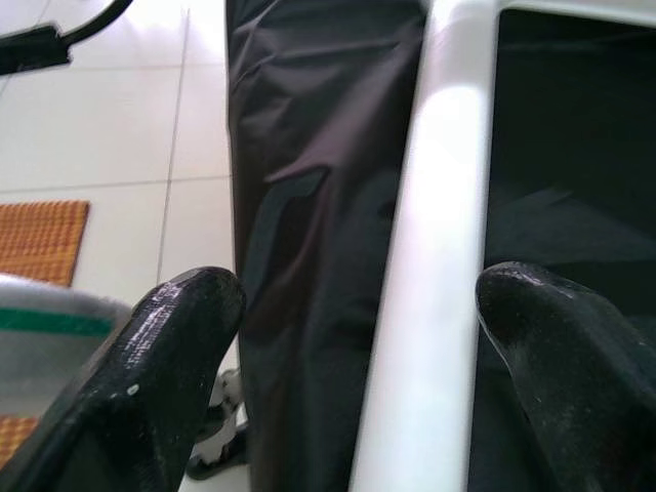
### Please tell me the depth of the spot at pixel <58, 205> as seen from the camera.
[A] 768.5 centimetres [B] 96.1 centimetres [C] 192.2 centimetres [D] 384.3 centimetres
B

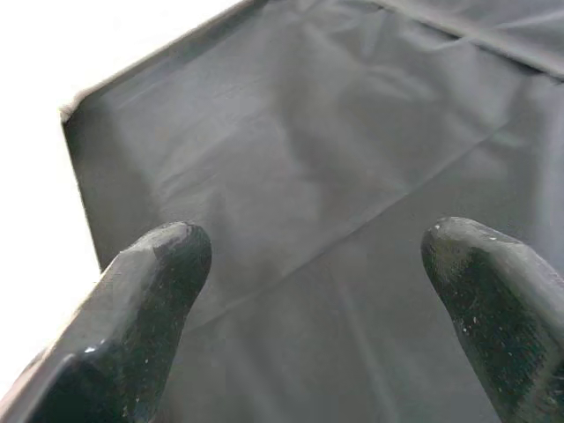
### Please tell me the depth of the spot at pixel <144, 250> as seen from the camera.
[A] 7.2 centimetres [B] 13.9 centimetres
A

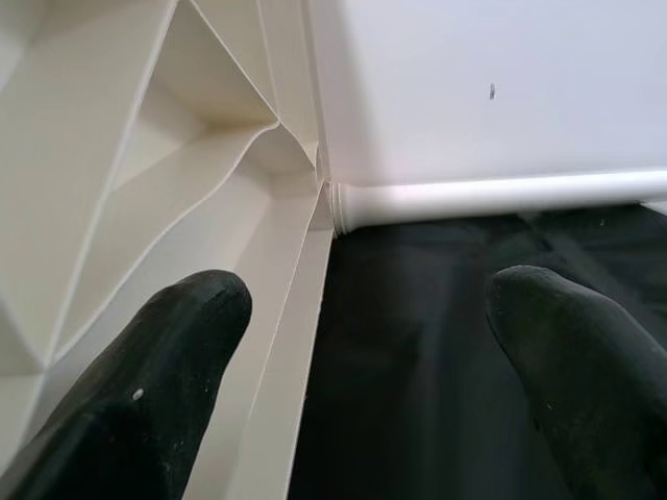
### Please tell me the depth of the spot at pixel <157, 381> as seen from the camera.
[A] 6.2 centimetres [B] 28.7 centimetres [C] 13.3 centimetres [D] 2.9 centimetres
A

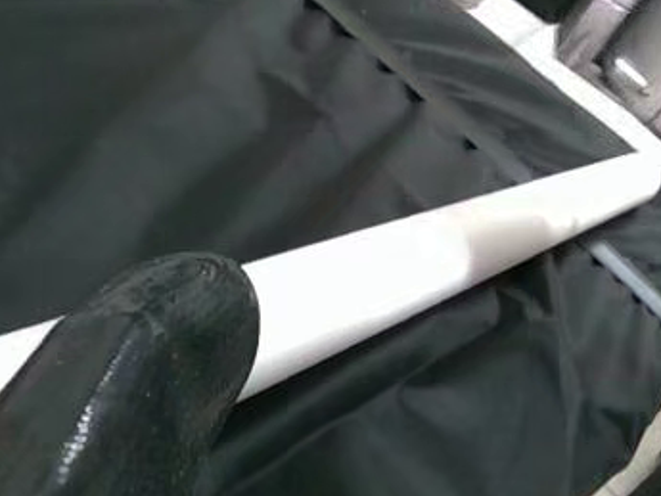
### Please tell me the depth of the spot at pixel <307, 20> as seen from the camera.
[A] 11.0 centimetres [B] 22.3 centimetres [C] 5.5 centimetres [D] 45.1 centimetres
D

